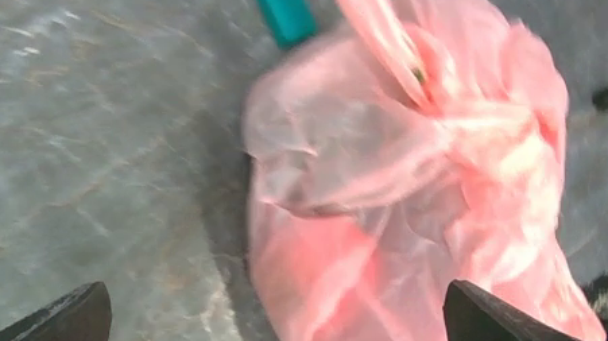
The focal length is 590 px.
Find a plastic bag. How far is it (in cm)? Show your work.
Position in the image: (403, 202)
Edges: (250, 238), (562, 190)
Size in the image = sqrt((562 - 250)^2 + (238 - 190)^2) = 316 px
True size: about 15.7 cm
Distance from the camera = focal length * true size / size in the image = 590 * 15.7 / 316 = 29.3 cm
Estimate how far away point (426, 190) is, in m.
0.301
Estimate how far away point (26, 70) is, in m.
0.322
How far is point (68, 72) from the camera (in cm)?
32.9
